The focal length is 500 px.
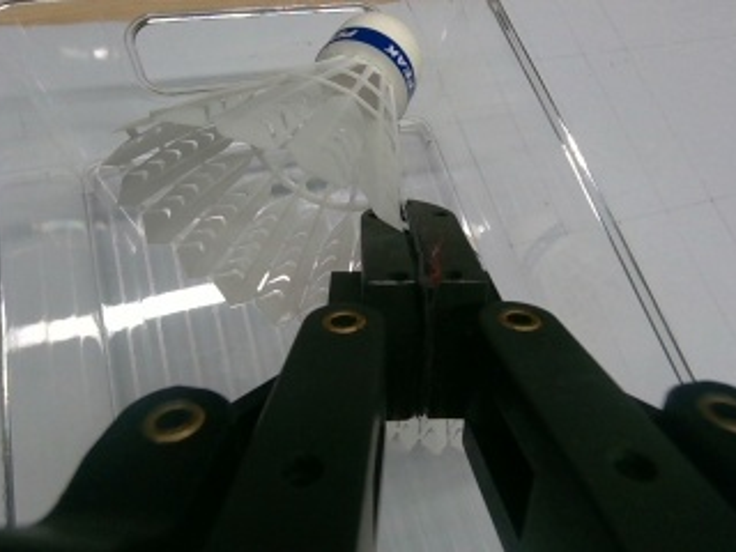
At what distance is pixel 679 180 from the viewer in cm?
25.4

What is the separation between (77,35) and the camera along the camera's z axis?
225mm

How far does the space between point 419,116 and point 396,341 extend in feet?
0.59

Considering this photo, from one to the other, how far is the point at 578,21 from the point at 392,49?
23.4 centimetres

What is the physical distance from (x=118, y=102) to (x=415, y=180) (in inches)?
5.23

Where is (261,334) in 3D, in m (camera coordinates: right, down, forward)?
(-0.040, 0.022, 0.189)

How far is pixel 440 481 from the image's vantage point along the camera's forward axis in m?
0.18

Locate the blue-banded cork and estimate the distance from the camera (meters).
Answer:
(378,47), 0.109 meters

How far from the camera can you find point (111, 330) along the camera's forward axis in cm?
18.1

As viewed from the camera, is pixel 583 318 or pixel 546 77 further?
pixel 546 77

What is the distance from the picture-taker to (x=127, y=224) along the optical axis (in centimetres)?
19.7

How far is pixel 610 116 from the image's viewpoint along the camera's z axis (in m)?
0.26

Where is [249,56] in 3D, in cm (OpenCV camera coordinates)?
(-5.6, -10.4, 23.7)

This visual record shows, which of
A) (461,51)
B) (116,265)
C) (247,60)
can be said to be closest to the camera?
(116,265)

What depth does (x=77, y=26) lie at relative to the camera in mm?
226

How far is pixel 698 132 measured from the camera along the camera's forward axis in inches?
10.64

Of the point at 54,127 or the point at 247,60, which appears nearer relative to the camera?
the point at 54,127

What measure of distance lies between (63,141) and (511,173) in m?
0.20
